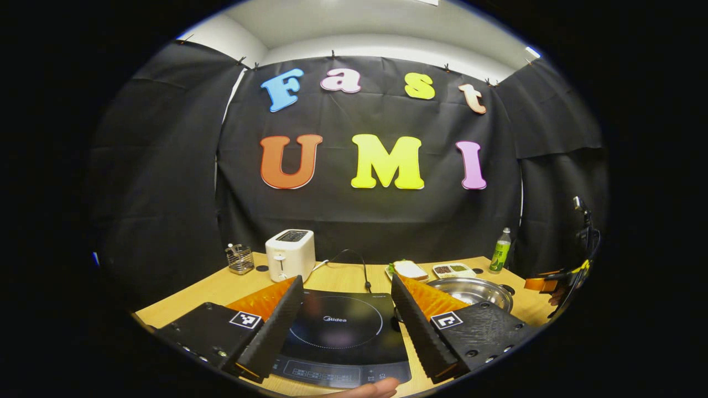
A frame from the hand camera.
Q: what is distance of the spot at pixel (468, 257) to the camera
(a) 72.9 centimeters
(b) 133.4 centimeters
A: (a) 72.9 centimeters
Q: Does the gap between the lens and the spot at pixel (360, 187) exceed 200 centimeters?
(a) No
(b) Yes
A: (a) No
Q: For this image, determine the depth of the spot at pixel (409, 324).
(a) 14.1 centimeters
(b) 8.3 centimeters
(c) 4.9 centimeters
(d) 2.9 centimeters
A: (b) 8.3 centimeters
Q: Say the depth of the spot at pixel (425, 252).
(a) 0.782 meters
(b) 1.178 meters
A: (a) 0.782 meters
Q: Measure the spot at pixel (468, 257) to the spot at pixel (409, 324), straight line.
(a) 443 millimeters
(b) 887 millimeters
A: (b) 887 millimeters
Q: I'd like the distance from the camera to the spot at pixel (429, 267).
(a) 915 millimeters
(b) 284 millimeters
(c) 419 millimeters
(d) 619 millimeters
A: (d) 619 millimeters
